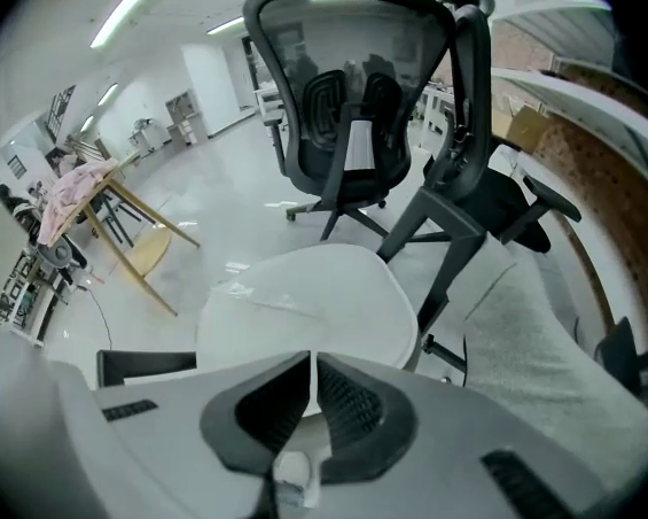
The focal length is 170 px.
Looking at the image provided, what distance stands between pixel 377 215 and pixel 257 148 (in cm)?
210.3

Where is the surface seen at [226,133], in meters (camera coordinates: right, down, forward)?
(-2.245, -3.014, 3.280)

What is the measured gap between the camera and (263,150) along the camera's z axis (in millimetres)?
2072

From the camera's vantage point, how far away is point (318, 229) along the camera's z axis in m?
1.09

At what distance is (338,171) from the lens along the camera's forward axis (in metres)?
0.54

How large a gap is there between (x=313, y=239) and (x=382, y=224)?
45.5 centimetres

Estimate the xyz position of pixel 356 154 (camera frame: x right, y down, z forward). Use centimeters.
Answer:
(10.2, -32.9, 49.9)

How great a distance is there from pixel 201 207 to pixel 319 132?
145.1 centimetres

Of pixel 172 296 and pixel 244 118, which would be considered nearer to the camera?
pixel 172 296

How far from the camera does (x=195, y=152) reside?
2795mm

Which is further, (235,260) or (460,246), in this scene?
(235,260)

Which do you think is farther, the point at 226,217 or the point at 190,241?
the point at 226,217

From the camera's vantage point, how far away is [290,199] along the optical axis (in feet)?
4.28

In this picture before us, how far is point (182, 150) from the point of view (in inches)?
125.25

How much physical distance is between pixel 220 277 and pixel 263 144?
7.522 ft

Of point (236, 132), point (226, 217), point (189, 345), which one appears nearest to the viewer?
point (189, 345)

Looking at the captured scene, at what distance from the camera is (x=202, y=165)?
213.1 centimetres

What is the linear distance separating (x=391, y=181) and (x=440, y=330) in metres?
0.67

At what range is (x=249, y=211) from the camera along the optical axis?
125.9cm

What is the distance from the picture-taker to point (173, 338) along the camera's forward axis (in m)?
0.70

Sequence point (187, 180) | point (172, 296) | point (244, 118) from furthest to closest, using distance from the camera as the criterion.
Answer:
point (244, 118)
point (187, 180)
point (172, 296)

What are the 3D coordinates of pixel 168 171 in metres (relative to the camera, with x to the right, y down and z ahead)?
(-2.907, -1.727, 2.396)

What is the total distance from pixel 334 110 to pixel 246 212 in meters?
1.04
